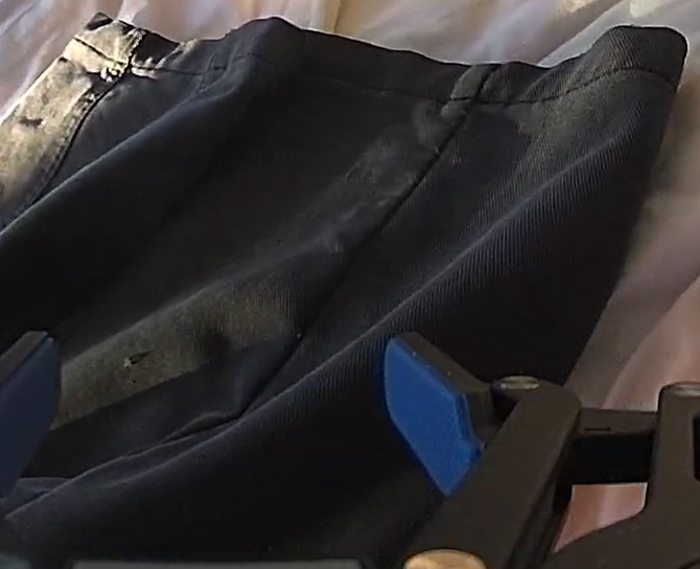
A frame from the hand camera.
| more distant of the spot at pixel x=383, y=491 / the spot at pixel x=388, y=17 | the spot at pixel x=388, y=17 |
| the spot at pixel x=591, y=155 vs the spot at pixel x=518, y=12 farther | the spot at pixel x=518, y=12 |
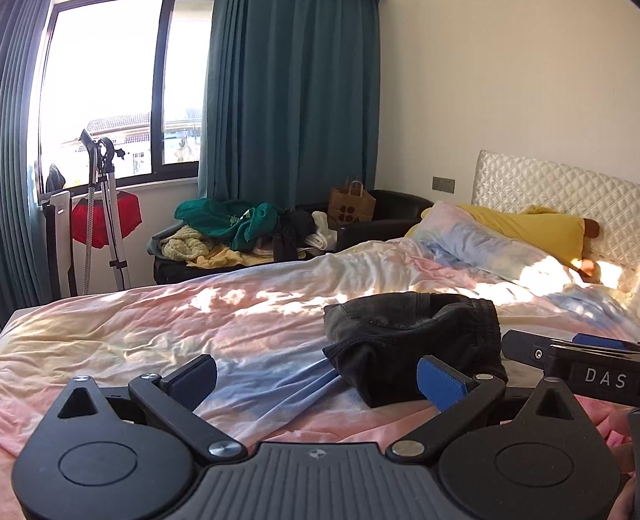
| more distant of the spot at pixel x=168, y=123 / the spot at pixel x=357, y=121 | the spot at pixel x=357, y=121 |
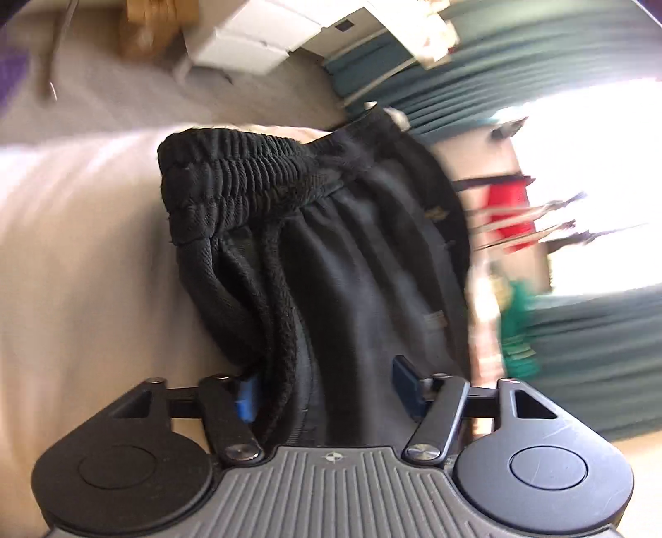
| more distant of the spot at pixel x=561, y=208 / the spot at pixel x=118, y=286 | the spot at pixel x=561, y=208 |
